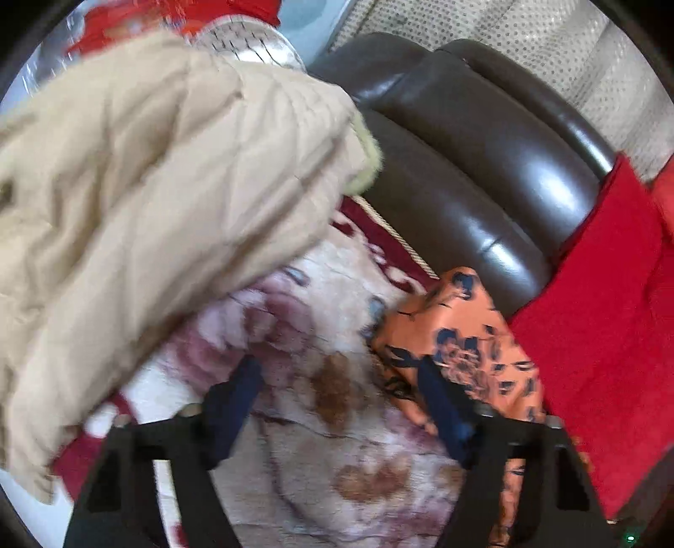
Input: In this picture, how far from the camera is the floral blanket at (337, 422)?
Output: It's roughly 16.0cm from the lens.
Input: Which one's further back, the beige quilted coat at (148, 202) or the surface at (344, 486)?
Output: The farther one is the surface at (344, 486).
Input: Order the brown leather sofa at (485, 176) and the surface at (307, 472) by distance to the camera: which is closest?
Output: Going with the surface at (307, 472).
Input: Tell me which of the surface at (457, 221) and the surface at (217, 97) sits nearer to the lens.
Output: I'd say the surface at (217, 97).
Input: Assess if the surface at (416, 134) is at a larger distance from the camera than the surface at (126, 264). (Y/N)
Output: Y
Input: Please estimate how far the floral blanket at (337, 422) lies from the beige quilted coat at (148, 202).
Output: ~16.9cm
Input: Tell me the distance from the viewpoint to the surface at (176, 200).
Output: 9.3cm or so.
